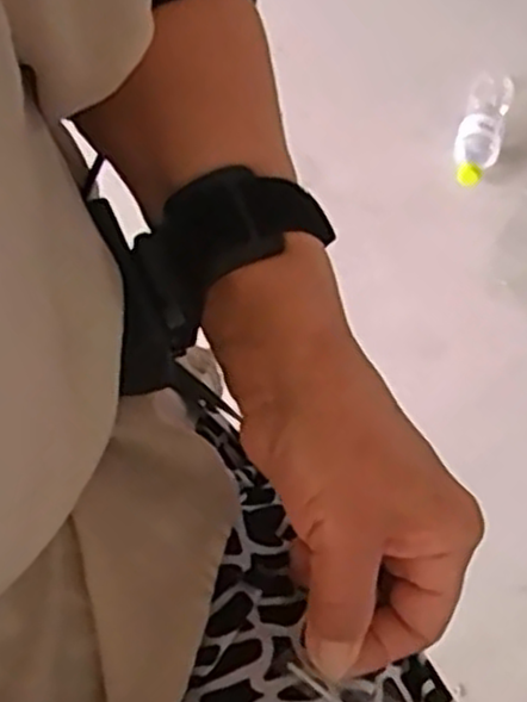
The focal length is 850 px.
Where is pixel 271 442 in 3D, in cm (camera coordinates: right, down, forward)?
(0.3, 3.1, 28.2)

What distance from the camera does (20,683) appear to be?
0.272 m

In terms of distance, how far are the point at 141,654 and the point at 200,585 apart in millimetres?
32

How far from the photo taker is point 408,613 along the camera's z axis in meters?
0.286

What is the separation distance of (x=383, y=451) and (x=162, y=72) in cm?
15.0

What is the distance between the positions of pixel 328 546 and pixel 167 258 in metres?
0.119

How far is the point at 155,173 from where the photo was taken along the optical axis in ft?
1.028

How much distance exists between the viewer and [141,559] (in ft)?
0.968

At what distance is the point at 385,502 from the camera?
26.3cm

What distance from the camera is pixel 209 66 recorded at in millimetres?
309

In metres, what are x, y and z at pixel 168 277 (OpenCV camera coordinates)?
(-0.033, -0.025, 0.311)

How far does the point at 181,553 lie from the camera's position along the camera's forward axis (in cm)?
30.2

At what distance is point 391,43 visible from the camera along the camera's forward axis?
1.500m

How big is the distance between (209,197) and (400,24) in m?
1.360

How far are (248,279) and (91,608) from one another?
122 millimetres

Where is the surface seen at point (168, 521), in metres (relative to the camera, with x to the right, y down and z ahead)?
(-0.033, 0.062, 0.304)

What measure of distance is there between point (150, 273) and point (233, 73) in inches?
3.01

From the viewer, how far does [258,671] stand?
1.004 feet
